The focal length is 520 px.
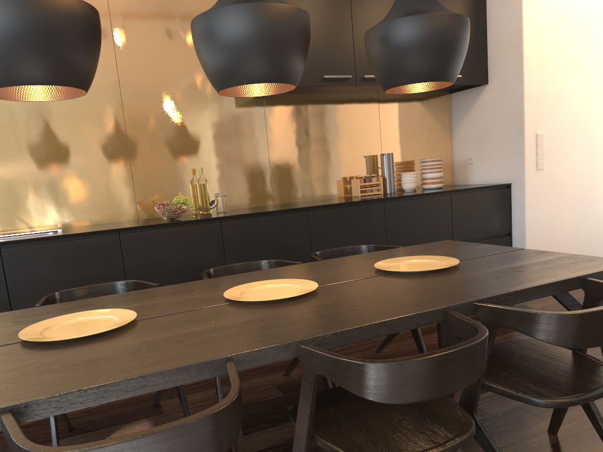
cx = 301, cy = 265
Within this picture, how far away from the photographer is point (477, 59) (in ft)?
14.3

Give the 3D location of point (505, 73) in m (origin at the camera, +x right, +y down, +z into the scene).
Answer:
(1.67, -1.57, 4.26)

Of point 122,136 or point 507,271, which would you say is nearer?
point 507,271

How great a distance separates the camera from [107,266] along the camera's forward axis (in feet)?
10.2

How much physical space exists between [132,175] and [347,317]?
8.95ft

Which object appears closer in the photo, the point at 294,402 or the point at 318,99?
the point at 294,402

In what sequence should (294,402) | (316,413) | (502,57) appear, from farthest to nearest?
1. (502,57)
2. (294,402)
3. (316,413)

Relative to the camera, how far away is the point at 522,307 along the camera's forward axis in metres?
3.86

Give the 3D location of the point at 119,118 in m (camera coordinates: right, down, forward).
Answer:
(-1.29, -1.04, 3.69)

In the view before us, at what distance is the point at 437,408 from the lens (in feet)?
5.03

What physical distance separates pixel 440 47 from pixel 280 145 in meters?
2.41

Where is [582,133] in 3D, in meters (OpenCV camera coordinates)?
(2.40, -1.12, 4.45)

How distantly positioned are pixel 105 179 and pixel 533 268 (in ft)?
9.55

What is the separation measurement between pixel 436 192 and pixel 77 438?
298 centimetres

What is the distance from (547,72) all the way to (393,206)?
1741 millimetres

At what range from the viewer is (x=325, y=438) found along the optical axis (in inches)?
55.5

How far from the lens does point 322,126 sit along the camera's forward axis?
4353 mm

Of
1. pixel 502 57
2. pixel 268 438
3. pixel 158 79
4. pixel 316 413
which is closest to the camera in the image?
pixel 316 413

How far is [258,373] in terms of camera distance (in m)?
3.01

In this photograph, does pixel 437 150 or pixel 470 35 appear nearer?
pixel 470 35

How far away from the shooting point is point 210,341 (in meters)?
1.43

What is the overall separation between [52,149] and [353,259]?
7.59 ft

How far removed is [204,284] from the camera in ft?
7.35
